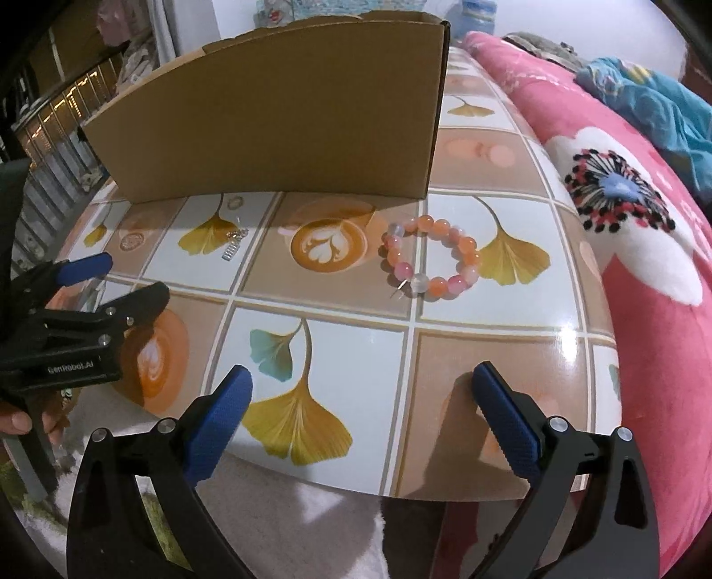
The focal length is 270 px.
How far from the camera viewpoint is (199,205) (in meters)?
0.187

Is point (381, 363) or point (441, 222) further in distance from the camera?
point (441, 222)

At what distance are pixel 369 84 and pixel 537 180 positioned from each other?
15.0 cm

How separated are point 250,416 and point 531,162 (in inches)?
10.47

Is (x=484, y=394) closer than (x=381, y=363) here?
Yes

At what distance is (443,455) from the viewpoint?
99mm

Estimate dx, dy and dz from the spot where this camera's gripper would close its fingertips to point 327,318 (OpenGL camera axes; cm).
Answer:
(-1.8, 2.4, -0.4)

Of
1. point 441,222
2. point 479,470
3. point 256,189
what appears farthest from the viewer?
point 256,189

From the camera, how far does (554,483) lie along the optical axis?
4.1 centimetres

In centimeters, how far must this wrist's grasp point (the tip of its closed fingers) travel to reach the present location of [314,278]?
5.4

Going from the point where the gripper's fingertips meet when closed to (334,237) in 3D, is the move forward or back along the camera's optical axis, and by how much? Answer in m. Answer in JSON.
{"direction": "forward", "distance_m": 0.029}

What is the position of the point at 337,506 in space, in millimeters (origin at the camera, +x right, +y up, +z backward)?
(-10, -90, -89)

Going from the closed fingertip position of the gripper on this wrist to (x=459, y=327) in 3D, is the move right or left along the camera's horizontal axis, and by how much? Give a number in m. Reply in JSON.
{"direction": "right", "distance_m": 0.046}

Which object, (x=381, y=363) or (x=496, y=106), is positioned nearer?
(x=381, y=363)

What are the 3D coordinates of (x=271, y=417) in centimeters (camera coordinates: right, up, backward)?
(-4.1, -5.7, -11.1)

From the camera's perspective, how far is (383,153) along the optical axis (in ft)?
0.467

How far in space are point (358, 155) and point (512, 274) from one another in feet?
0.364

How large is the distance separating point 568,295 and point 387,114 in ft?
0.459

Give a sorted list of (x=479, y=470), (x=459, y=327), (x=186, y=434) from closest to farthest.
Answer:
(x=186, y=434), (x=479, y=470), (x=459, y=327)

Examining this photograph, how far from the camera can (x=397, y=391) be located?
114 mm

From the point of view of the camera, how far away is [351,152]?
0.145 m

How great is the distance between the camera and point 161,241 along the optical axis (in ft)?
0.567

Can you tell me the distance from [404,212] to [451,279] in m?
0.057

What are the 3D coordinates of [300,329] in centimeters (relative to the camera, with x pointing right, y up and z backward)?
(-3.0, -1.8, -13.1)

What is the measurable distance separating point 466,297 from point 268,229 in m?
0.126

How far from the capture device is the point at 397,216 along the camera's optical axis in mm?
164

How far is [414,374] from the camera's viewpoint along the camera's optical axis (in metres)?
0.117
